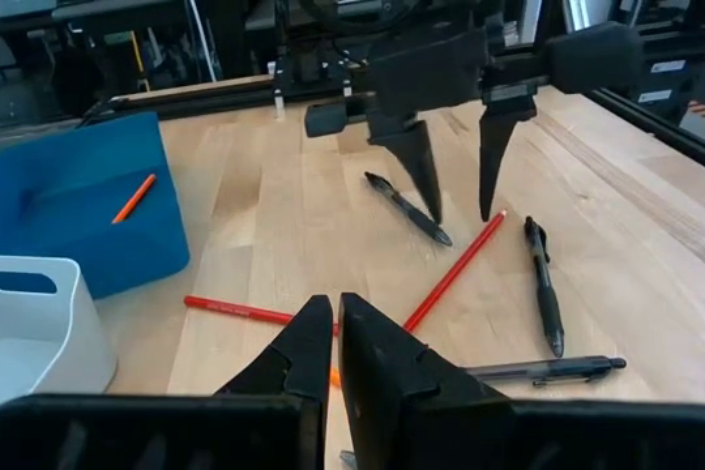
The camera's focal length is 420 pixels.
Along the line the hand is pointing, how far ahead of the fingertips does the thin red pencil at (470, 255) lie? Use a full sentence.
Looking down the gripper's axis, the fingertips are behind the thin red pencil at (470, 255) by 21.1 centimeters.

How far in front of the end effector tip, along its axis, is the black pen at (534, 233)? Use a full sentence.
In the pointing direction, the distance still to close between the jaws and the black pen at (534, 233) is 22.0 centimeters.

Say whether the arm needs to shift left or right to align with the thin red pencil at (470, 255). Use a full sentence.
Relative to the end effector, the thin red pencil at (470, 255) falls on the right.

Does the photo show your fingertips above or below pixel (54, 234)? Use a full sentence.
In the photo, the fingertips are below pixel (54, 234).

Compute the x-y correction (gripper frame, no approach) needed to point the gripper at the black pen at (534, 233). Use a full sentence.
The in-plane displacement from the gripper axis to the black pen at (534, 233) amounts to 17.9 centimeters to the right and 5.4 centimeters down.

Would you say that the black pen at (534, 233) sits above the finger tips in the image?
Yes.

